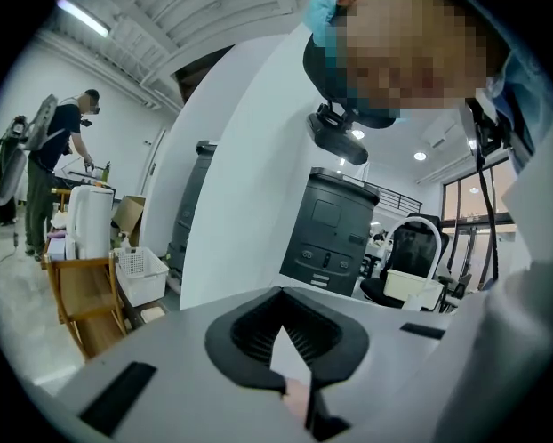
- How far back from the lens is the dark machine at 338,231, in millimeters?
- approx. 685 mm
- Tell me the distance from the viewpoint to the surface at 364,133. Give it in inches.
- approx. 159 in
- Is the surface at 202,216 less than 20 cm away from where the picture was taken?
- nope
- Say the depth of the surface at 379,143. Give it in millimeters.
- approx. 4087 mm
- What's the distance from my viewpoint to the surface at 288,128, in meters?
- approx. 0.25 m
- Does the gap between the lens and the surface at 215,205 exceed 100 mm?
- yep
